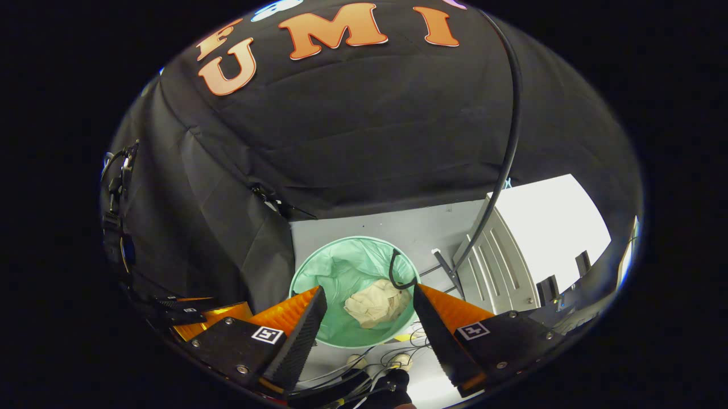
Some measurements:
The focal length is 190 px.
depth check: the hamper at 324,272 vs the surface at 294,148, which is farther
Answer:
The surface at 294,148
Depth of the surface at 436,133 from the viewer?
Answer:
662 mm
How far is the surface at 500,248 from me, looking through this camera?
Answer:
361 mm
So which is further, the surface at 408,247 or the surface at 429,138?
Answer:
The surface at 408,247
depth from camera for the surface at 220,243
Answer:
738 mm
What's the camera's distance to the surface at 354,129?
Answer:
664 mm
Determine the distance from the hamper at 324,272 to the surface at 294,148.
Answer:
622 mm
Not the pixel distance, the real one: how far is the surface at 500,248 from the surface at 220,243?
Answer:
1193 mm
